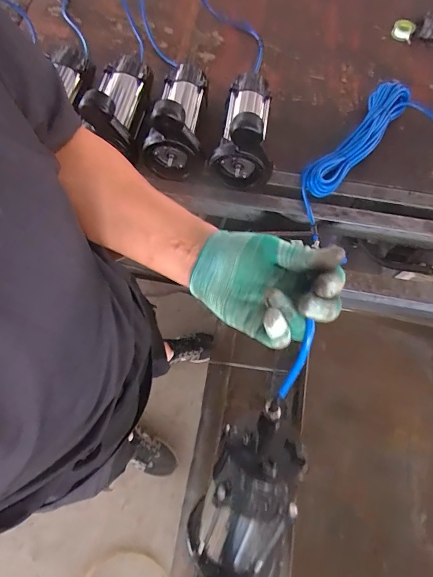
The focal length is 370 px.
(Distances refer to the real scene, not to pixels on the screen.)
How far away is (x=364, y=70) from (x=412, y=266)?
0.487 metres

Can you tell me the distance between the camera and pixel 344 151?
73.7cm

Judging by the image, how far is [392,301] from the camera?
67.7 cm

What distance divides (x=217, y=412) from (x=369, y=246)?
1.643ft

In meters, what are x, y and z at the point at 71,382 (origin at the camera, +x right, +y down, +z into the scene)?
(-0.130, 0.084, 0.334)

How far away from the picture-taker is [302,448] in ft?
1.221

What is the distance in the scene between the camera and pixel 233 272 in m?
0.339

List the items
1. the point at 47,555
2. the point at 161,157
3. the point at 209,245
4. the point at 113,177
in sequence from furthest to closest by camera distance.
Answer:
the point at 47,555 > the point at 161,157 > the point at 113,177 > the point at 209,245

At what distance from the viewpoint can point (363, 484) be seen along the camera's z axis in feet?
2.403

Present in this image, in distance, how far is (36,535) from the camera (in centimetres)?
119.4

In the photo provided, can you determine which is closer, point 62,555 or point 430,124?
point 430,124

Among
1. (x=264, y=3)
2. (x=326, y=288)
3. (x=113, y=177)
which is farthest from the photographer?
(x=264, y=3)

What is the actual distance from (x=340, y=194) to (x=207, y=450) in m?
0.546

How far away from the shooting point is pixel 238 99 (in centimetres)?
74.0

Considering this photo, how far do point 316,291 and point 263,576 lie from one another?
1.307 feet

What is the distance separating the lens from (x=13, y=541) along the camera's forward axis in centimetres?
117.8

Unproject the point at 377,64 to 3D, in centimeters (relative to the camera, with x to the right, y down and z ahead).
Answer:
(39.4, -54.8, 87.9)

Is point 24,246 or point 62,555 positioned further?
point 62,555

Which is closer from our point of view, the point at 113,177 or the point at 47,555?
the point at 113,177

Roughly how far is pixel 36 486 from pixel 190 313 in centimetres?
104.3

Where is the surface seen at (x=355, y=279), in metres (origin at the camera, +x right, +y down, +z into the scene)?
(0.257, -0.017, 0.671)

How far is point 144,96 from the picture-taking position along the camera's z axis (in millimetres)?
767

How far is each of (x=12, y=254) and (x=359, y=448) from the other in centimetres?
74.6
